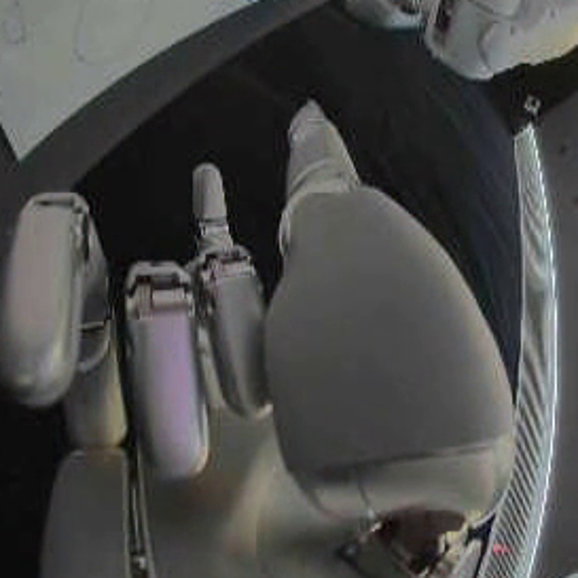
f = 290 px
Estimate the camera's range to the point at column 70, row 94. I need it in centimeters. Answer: Close to 14.3 cm.
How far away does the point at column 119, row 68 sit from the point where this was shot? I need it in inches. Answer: Close to 6.7 in.
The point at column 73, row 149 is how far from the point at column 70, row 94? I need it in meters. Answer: It's about 0.075 m.
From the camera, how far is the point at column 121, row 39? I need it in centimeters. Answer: Approximately 15.0 cm.
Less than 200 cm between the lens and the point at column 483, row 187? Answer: yes
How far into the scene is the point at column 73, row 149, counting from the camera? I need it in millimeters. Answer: Approximately 203 mm.
